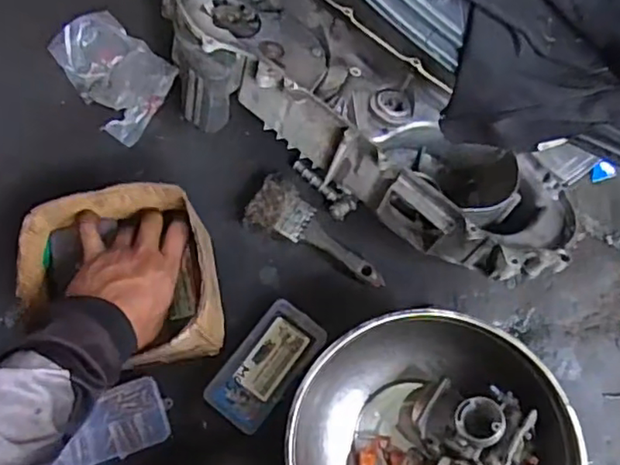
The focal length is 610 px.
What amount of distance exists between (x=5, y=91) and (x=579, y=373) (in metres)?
0.685

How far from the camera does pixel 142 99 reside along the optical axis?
67.2 centimetres

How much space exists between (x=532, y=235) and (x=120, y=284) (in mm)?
375

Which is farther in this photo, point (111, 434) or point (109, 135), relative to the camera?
point (109, 135)

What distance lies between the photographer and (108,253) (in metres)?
0.536

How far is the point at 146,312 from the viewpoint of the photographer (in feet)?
1.694

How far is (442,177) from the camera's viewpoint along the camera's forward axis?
27.14 inches

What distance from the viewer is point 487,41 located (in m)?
0.421

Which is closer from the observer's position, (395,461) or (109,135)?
(395,461)

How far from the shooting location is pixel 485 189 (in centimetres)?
65.6

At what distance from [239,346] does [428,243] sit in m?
0.216

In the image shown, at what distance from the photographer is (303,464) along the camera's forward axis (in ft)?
1.810

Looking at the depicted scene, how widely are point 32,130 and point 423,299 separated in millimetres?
461

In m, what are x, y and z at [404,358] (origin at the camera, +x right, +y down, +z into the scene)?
(0.096, 0.129, 0.624)

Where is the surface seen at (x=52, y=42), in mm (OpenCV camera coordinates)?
(-284, -210, 673)

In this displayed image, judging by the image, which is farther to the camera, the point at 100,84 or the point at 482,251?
the point at 100,84

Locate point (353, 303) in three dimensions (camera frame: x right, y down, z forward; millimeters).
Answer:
(46, 75, 651)

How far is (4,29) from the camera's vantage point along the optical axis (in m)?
0.676

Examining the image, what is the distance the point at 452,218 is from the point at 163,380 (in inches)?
12.98

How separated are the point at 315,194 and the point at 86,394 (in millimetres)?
321

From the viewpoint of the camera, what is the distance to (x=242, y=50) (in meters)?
0.592
